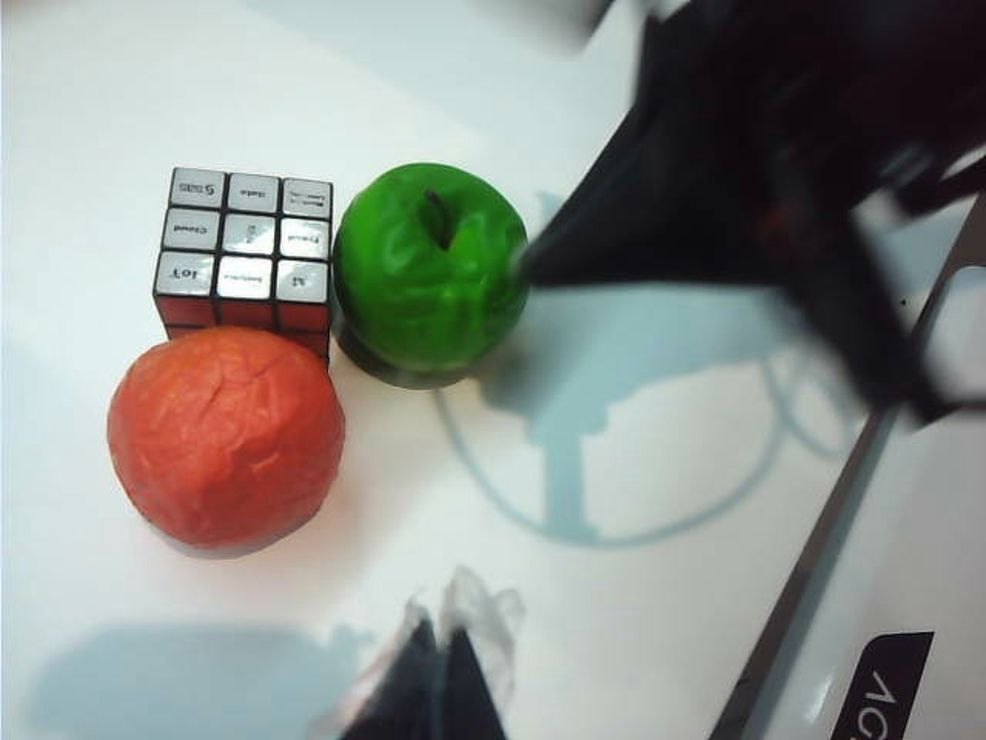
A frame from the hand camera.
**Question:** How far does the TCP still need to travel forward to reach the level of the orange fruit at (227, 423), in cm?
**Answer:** Looks like 10.6cm.

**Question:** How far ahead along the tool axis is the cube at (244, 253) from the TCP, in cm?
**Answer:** 17.0cm more.

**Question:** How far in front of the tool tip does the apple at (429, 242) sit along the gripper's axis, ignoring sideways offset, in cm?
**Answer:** Looks like 18.0cm.

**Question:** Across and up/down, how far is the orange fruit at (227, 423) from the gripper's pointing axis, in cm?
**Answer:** Move the gripper 7.3cm left and 3.3cm down.

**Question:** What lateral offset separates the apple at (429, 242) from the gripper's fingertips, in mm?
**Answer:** About 20mm left, I think.

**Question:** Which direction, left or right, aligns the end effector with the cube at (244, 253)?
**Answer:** Left, judging by the image.

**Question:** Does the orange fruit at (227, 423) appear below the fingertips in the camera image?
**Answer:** No.

